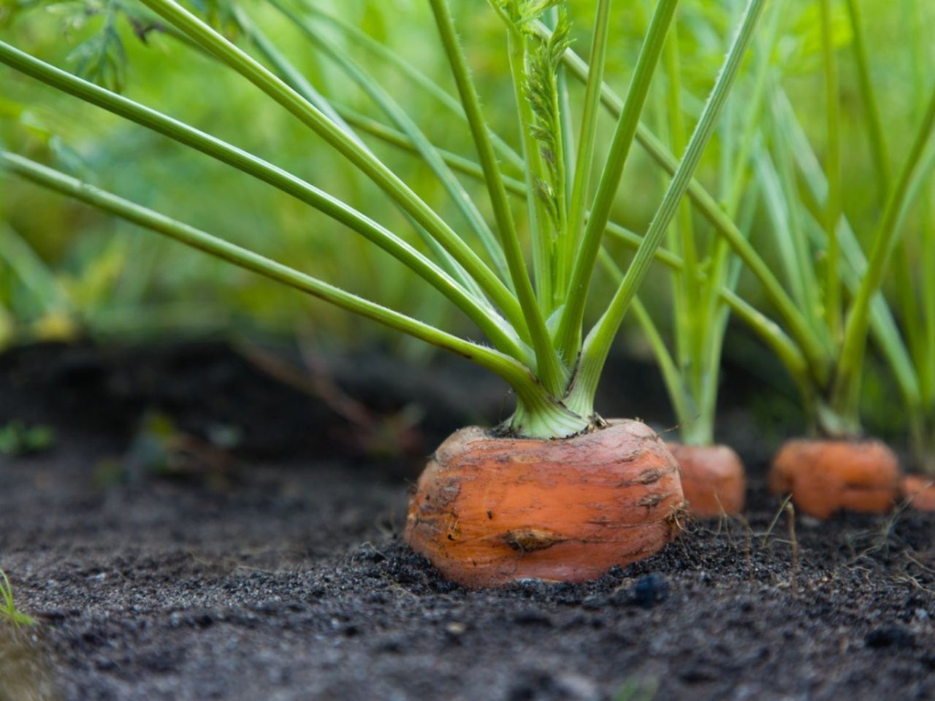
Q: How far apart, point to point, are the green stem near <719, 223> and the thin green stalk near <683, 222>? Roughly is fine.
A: about 2 centimeters
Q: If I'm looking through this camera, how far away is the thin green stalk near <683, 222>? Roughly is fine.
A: about 34 centimeters
